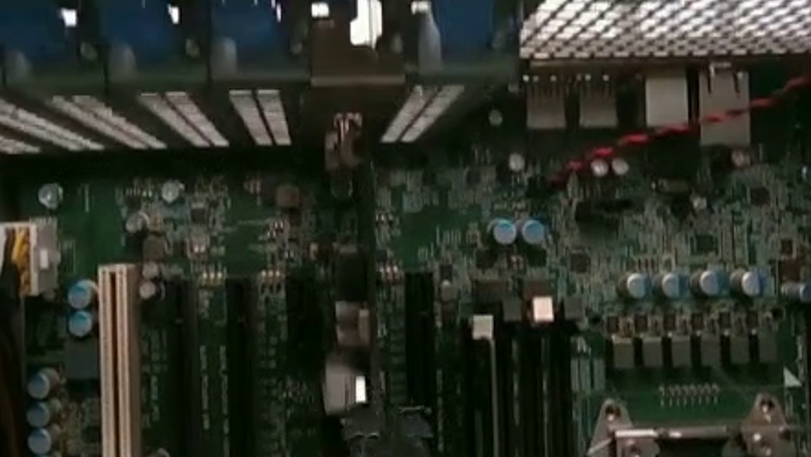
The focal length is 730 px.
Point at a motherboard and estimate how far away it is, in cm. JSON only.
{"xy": [553, 322], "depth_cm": 24.2}
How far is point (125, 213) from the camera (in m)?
0.25
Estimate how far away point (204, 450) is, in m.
0.25
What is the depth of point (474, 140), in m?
0.25
